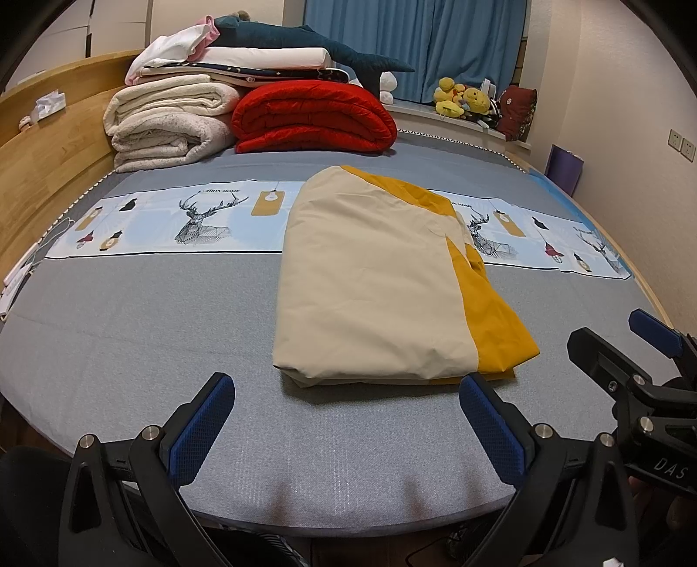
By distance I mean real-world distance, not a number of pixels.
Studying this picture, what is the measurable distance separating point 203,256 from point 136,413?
0.936 ft

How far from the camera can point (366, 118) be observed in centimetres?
74.4

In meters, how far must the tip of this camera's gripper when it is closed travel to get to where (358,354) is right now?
0.11

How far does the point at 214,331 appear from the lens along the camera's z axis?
1.040ft

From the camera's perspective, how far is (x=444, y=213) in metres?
0.42

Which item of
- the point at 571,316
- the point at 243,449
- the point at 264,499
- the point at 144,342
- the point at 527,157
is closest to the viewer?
the point at 264,499

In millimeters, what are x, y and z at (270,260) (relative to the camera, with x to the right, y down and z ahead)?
(-124, -58, 422)

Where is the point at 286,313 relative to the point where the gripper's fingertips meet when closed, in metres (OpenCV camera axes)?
(-0.060, -0.017, 0.132)

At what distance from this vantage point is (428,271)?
0.32m

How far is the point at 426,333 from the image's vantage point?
259 millimetres

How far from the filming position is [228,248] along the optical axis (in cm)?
43.7

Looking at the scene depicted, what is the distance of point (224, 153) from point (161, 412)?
0.91 metres

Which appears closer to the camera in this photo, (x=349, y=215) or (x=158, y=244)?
(x=349, y=215)

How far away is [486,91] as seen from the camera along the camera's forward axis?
127.4 cm

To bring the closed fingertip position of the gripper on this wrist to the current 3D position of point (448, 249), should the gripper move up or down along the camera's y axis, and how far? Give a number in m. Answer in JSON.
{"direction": "up", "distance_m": 0.102}

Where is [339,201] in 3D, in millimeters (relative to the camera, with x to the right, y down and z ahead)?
(-11, -140, 382)

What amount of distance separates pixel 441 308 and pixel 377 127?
754 mm

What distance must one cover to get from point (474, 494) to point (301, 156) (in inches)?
36.70

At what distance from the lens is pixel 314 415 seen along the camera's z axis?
257mm

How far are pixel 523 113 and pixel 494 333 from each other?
154.8cm

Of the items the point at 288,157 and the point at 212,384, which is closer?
the point at 212,384

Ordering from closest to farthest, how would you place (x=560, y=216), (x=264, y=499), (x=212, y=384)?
(x=212, y=384), (x=264, y=499), (x=560, y=216)

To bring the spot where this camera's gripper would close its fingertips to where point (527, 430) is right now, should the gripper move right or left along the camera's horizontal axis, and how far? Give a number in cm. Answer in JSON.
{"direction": "right", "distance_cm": 5.8}

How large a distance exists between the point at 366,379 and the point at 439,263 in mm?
182

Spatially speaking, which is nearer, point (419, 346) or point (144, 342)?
point (419, 346)

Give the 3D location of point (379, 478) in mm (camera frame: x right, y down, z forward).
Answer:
(31, 175, 215)

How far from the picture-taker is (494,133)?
1156 millimetres
